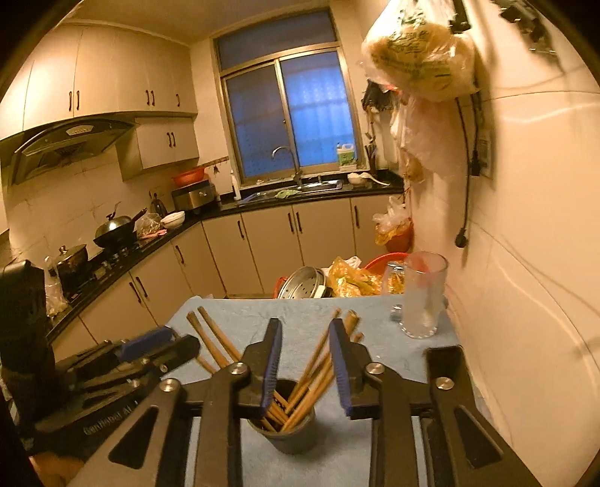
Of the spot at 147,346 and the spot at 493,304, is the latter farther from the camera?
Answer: Yep
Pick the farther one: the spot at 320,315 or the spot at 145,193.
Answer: The spot at 145,193
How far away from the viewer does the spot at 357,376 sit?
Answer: About 3.1in
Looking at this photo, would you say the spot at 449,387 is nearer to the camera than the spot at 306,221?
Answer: Yep
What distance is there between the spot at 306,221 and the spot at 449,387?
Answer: About 55.4in
